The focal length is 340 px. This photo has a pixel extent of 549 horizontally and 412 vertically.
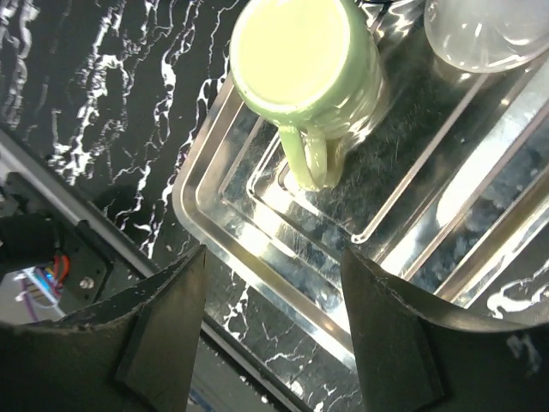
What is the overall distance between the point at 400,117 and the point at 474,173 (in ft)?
0.216

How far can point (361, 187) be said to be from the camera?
0.264 metres

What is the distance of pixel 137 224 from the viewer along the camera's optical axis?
0.361m

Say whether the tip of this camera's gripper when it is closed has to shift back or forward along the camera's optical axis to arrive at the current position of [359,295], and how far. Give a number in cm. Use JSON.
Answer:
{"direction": "back", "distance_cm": 3.4}

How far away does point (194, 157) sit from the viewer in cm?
31.2

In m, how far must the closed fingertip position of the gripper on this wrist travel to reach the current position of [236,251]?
0.166

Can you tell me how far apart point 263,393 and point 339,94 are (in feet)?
0.923

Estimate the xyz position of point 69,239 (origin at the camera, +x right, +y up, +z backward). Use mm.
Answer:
(-244, -34, -390)

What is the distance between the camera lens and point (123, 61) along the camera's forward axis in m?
0.344

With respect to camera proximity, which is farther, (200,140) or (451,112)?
(200,140)

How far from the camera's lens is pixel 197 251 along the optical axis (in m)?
0.137

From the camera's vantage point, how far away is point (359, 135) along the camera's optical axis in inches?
10.27

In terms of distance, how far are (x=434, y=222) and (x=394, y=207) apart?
0.031 m

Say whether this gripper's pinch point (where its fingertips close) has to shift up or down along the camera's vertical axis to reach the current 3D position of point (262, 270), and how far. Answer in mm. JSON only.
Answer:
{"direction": "down", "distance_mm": 36}

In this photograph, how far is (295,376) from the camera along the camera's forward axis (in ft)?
1.006

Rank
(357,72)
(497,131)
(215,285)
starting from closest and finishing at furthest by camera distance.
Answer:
(357,72) → (497,131) → (215,285)

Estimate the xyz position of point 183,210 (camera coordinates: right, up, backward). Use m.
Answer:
(-0.091, -0.001, -0.322)

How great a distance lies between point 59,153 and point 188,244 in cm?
20.7

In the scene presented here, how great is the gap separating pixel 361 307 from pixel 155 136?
293mm

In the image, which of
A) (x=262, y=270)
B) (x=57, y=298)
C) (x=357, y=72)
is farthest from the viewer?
(x=57, y=298)

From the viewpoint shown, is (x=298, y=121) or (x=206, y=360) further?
(x=206, y=360)

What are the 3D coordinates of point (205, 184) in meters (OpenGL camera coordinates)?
(-0.069, 0.023, -0.320)

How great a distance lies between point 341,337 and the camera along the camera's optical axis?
0.280 metres

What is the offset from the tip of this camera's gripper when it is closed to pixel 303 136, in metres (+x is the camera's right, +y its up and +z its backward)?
(0.018, 0.067, -0.067)

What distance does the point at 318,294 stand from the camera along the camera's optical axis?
0.945 feet

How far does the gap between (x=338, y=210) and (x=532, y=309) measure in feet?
0.494

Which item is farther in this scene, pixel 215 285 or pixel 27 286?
pixel 27 286
